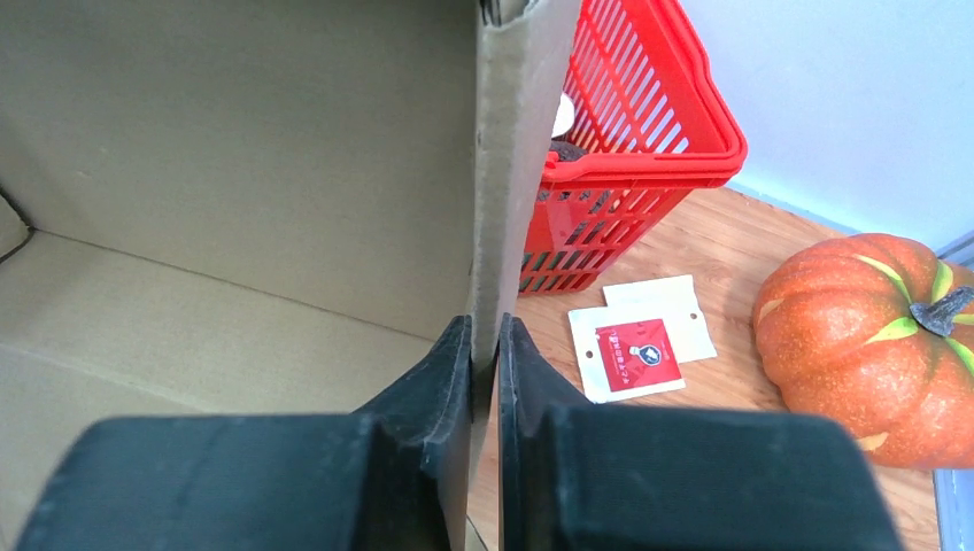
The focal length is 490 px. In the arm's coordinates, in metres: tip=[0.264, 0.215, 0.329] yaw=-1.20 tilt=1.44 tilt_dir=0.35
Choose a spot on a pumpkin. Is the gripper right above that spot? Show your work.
Pumpkin: pixel (864, 309)
Going straight down, the gripper lands at: (462, 332)
Offset right in the picture ≈ 0.355 m
Offset up in the picture ≈ 0.129 m
Picture right, in the arm's axes = (cos(yaw), sin(yaw)) = (cos(-1.20), sin(-1.20)) = (0.362, -0.932)
Picture up, in the arm's axes = (-sin(yaw), cos(yaw)) = (0.932, 0.362)
Move = offset right × picture right + offset up × picture up = 0.355 × (0.362, -0.932) + 0.129 × (0.932, 0.362) = (0.249, -0.284) m
Goal = tip + move = (0.264, 0.215) + (0.249, -0.284) = (0.513, -0.069) m
Distance to move = √(0.249² + (-0.284)²) = 0.378 m
Lined up (within 0.02 m)? 0.378 ≥ 0.02, so no
